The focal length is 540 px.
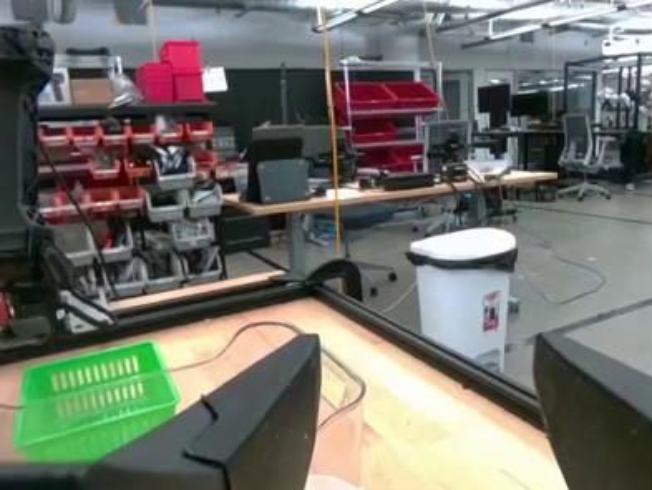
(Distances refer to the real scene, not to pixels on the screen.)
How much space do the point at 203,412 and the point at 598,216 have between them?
215.25 inches

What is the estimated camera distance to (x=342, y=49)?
214.90 inches

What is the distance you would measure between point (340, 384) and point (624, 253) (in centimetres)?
386.1

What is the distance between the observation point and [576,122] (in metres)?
5.254

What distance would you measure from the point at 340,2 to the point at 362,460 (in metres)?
5.397

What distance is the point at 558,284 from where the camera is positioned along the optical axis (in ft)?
10.662

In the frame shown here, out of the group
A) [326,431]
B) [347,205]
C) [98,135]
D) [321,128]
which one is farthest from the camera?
[321,128]

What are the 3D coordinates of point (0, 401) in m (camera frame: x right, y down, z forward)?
(-0.332, 0.161, 0.576)

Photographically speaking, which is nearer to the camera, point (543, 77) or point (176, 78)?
point (176, 78)

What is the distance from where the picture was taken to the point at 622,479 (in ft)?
0.232

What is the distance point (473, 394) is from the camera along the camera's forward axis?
49.3cm

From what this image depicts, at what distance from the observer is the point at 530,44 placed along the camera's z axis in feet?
17.916

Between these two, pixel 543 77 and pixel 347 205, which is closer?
pixel 347 205

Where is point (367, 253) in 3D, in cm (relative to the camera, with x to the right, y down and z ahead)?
(33.7, 6.7, 422.8)

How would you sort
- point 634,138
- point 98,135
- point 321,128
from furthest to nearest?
point 634,138 → point 321,128 → point 98,135

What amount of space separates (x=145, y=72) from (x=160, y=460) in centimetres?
239.9

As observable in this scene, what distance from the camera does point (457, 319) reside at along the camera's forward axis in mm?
2070

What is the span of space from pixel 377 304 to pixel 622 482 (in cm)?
312.9

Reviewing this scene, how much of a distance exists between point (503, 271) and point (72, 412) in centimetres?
184.3

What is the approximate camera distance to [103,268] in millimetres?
2103

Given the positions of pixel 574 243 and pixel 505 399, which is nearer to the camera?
pixel 505 399

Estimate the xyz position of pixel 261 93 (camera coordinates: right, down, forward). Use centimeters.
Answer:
(-57.3, -137.2, 501.8)

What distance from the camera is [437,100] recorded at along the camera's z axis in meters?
5.122
